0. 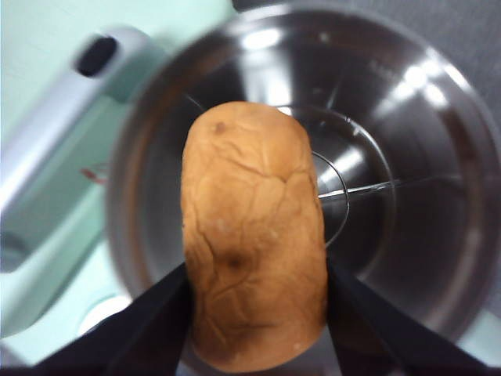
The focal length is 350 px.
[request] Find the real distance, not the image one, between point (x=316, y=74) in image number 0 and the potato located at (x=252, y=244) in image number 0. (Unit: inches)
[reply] 4.0 in
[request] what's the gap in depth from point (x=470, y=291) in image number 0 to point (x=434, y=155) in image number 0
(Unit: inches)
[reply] 0.9 in
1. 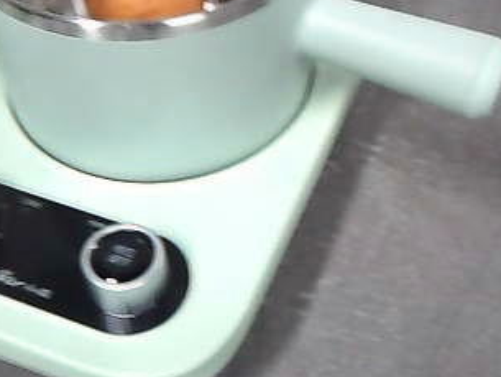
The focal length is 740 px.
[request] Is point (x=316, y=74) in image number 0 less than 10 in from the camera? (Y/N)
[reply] Y
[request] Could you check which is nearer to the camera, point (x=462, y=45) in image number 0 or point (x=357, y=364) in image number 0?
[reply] Point (x=357, y=364) in image number 0
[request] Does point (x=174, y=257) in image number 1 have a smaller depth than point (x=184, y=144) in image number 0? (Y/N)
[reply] N
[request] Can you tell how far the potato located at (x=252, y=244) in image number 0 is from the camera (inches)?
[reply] 3.9 in
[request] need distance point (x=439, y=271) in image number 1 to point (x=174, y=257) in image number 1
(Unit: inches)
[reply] 5.6 in
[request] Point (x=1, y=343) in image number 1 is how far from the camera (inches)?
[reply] 11.3 in
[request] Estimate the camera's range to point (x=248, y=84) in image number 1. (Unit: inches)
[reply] 12.4 in
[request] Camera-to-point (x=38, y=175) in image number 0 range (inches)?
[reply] 6.3 in
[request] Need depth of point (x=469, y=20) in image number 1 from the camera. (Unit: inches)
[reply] 19.6 in
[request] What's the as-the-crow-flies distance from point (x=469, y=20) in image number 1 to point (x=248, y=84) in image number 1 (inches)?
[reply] 9.5 in
